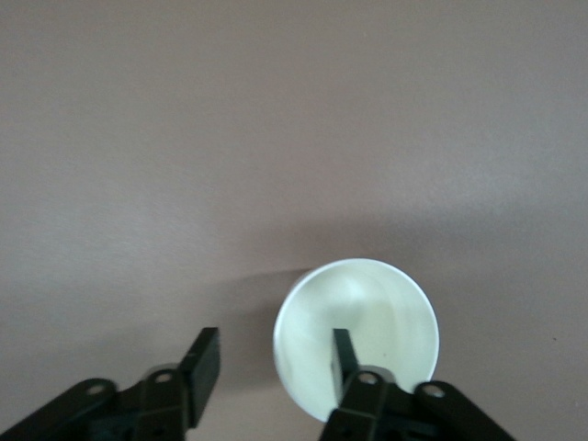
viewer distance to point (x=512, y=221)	26.1 centimeters
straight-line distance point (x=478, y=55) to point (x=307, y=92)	13.3 centimeters
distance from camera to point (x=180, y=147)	24.0 centimeters
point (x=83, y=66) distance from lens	23.6 centimeters
